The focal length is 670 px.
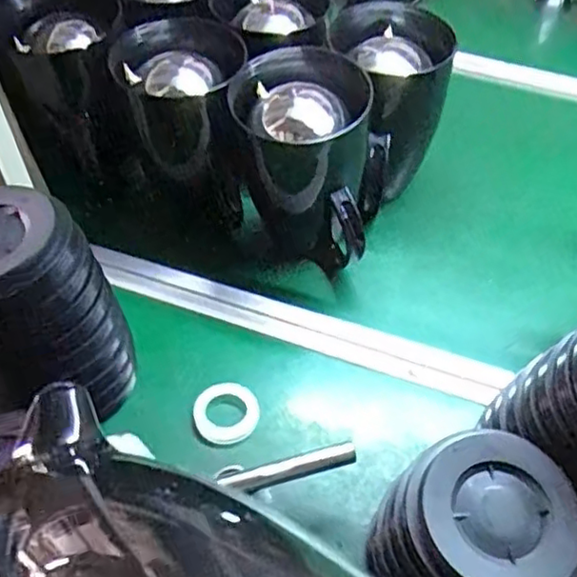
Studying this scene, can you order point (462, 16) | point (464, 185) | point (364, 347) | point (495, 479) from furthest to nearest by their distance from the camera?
point (462, 16) → point (464, 185) → point (364, 347) → point (495, 479)

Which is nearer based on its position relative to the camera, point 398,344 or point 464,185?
point 398,344

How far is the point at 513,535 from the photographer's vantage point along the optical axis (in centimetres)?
41.7

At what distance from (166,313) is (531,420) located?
0.367 meters

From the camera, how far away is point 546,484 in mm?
437

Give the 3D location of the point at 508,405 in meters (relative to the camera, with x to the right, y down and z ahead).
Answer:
(0.177, 0.094, 0.522)

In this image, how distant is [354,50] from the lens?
0.707 meters

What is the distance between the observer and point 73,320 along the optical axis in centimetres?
52.4

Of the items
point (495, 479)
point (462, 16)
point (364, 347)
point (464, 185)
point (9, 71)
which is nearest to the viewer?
point (495, 479)

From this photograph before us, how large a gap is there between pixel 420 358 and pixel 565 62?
30.10 inches

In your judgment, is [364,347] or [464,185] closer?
[364,347]

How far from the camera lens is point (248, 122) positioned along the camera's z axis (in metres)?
0.632

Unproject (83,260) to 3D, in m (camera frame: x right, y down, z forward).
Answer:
(-0.158, -0.021, 0.527)

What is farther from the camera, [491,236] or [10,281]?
[491,236]

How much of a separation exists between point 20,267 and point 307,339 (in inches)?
11.21

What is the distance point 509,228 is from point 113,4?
0.499m

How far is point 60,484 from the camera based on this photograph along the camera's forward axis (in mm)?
259

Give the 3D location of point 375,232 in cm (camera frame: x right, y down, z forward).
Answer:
(9.9, -6.2, 76.0)

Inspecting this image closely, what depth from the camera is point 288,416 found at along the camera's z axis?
2.032 ft

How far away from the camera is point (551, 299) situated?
0.714 m

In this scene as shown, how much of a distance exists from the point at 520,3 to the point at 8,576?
1296mm

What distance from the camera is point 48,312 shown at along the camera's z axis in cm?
50.5
